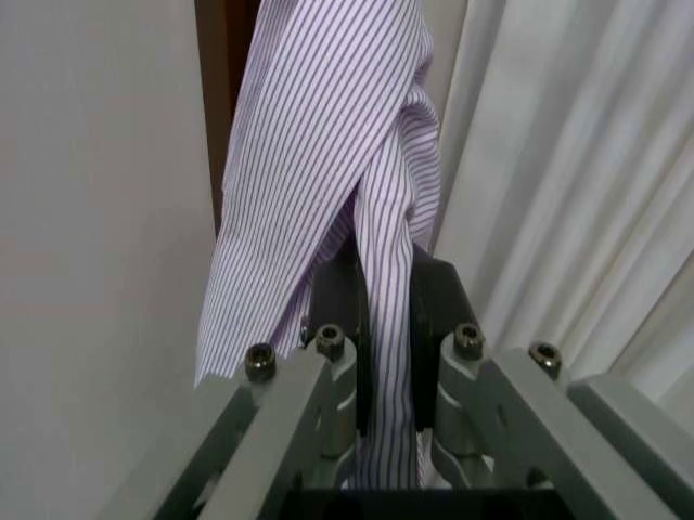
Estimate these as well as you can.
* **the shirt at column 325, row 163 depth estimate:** 12.5 cm
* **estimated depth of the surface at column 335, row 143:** 12.3 cm
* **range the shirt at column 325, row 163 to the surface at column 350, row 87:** 2.1 cm
